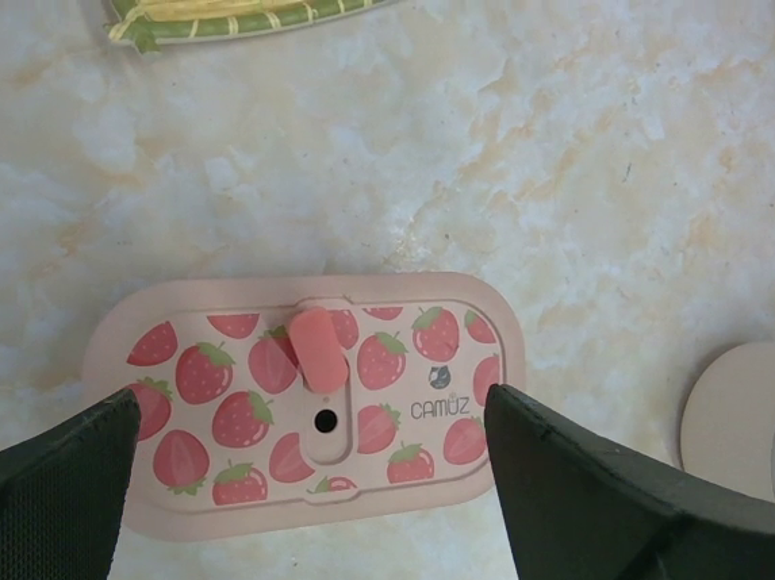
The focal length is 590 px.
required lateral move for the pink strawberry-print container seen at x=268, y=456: left
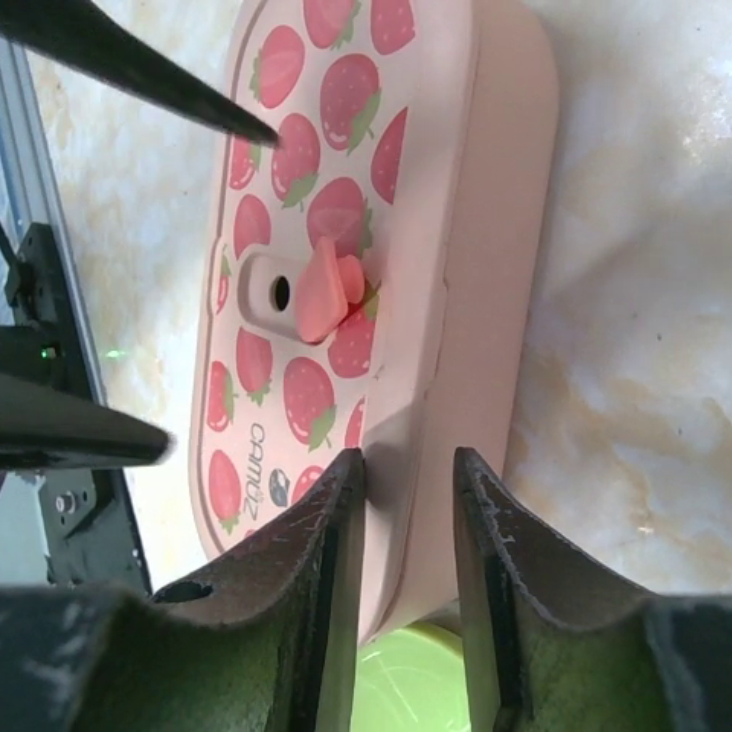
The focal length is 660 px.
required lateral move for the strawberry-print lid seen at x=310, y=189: left
